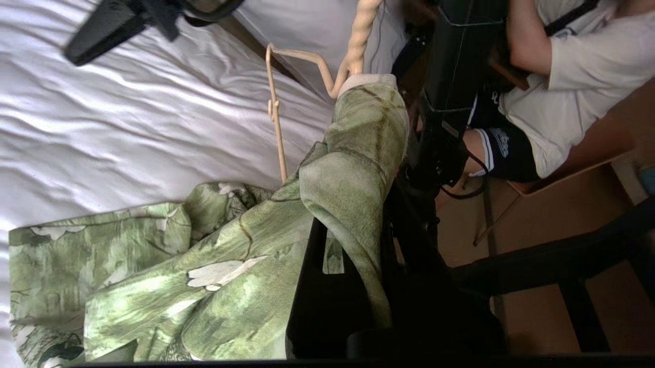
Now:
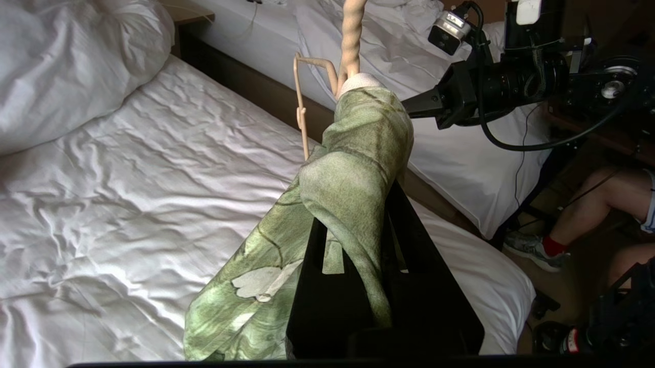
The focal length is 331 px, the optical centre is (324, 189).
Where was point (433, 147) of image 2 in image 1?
[292, 24]
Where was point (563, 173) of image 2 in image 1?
[411, 70]
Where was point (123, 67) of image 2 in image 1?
out of view
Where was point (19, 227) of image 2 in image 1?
out of view
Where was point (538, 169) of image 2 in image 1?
[391, 62]
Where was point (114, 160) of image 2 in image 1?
out of view
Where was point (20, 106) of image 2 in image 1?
out of view
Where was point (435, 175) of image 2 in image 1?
[294, 58]
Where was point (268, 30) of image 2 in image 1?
out of view
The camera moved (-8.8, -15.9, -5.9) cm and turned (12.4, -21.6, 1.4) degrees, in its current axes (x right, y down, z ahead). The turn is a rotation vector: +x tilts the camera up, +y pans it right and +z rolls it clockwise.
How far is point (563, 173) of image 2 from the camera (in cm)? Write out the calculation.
In image 1: (411, 70)
Lens distortion: small
Corrected for the turn = (411, 70) rotated by (-12.4, 21.6, -1.4) degrees = (554, 128)
Shift in y = 128 - 173 = -45 px
Pixels from centre = 128 - 189 = -61 px
Depth = (focal length · move down - pixels from centre · move ahead) / shift = (331 · (-15.9) - (-61) · (-5.9)) / (-45) = (-5262.9 - 359.9) / (-45) = -5622.8 / (-45) = 125.0 cm
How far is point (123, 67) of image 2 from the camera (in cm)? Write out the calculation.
In image 1: out of view, so can't triangulate
Estimated depth ≈ 83.4 cm
